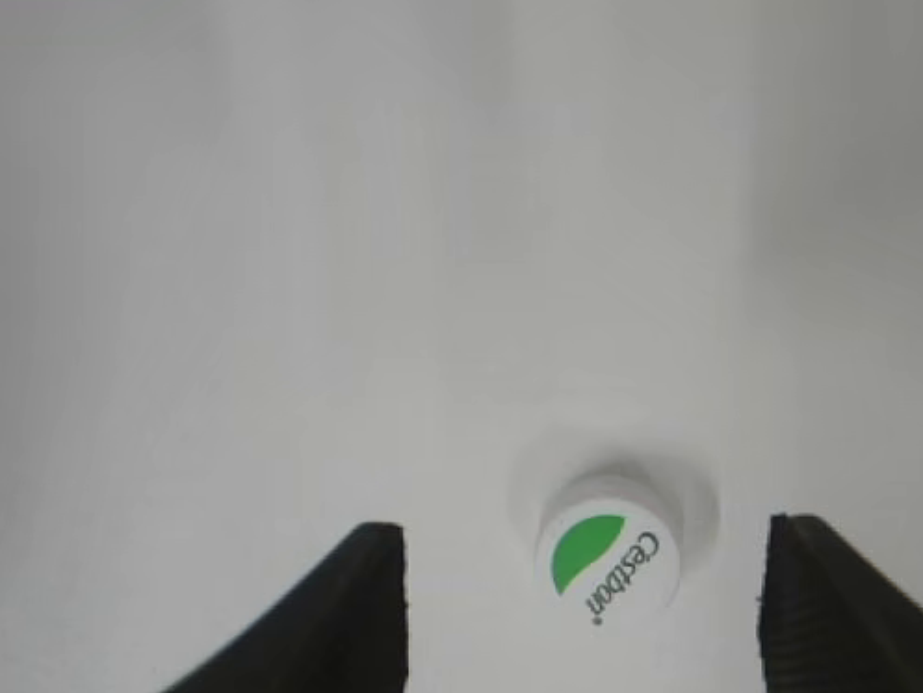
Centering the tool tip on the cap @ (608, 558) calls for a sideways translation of 0.6 cm to the right.
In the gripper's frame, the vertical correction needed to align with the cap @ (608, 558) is 4.3 cm down.
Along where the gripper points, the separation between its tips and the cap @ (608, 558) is 6.9 cm.
